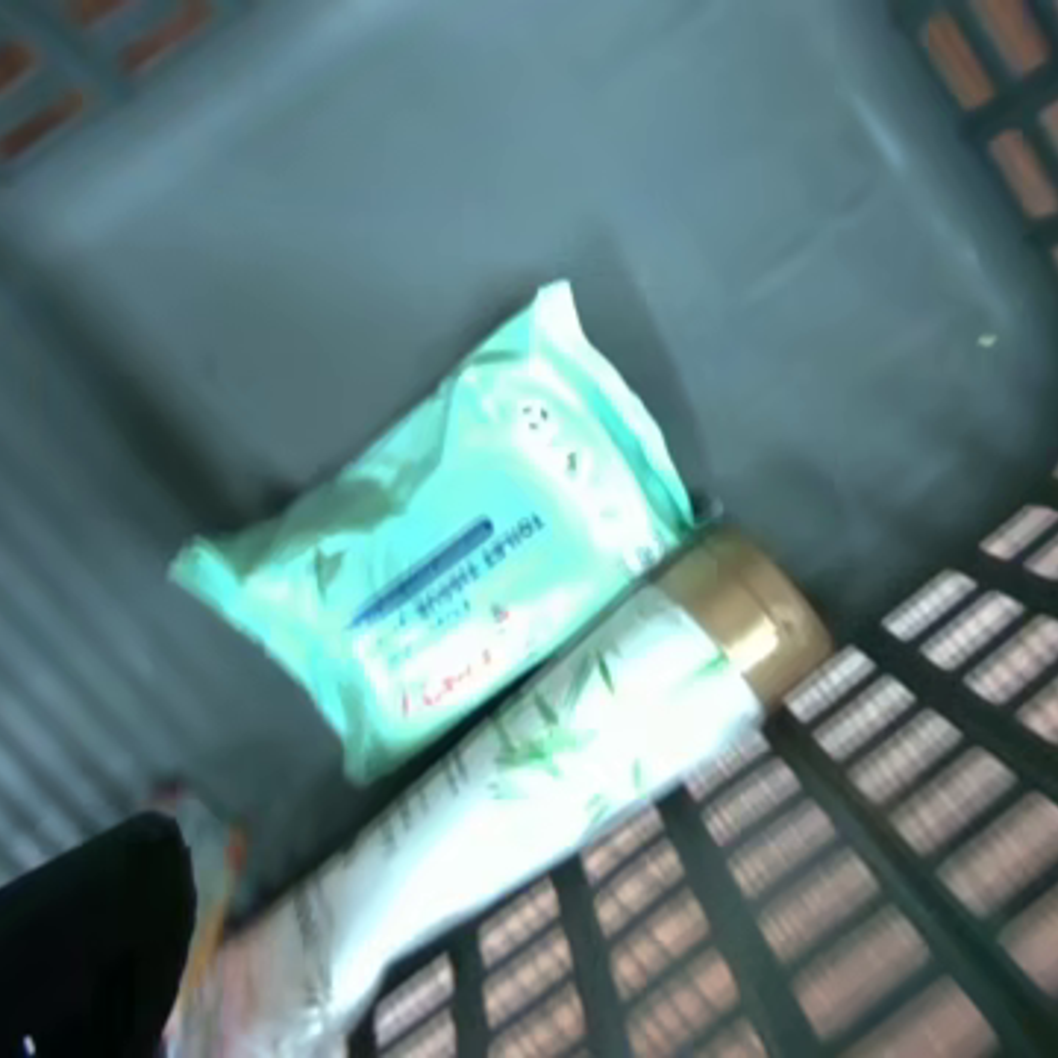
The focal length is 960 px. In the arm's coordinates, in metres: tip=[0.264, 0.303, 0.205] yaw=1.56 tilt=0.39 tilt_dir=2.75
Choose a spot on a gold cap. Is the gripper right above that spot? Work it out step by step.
Gold cap: pixel (750, 609)
Where the gripper would land: (556, 599)
Gap right in the image ≈ 0.048 m
Gap up in the image ≈ -0.001 m
Image right, in the arm's axes = (cos(yaw), sin(yaw)) = (cos(1.56), sin(1.56)) = (0.011, 1.000)
Image up, in the arm's axes = (-sin(yaw), cos(yaw)) = (-1.000, 0.011)
Move = gap right · image right + gap up · image up = 0.048 · (0.011, 1.000) + (-0.001) · (-1.000, 0.011) = (0.002, 0.048) m
New position = tip + move = (0.264, 0.303) + (0.002, 0.048) = (0.266, 0.351) m
Length of the move = √(0.002² + 0.048²) = 0.048 m
Lined up (within 0.02 m)? 0.048 ≥ 0.02, so no
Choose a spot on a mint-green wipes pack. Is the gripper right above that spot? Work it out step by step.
Mint-green wipes pack: pixel (445, 530)
Where the gripper would land: (556, 599)
Gap right in the image ≈ -0.029 m
Gap up in the image ≈ 0.018 m
Image right, in the arm's axes = (cos(yaw), sin(yaw)) = (cos(1.56), sin(1.56)) = (0.011, 1.000)
Image up, in the arm's axes = (-sin(yaw), cos(yaw)) = (-1.000, 0.011)
Move = gap right · image right + gap up · image up = -0.029 · (0.011, 1.000) + 0.018 · (-1.000, 0.011) = (-0.018, -0.029) m
New position = tip + move = (0.264, 0.303) + (-0.018, -0.029) = (0.246, 0.274) m
Length of the move = √((-0.018)² + (-0.029)²) = 0.034 m
Lined up (within 0.02 m)? 0.034 ≥ 0.02, so no
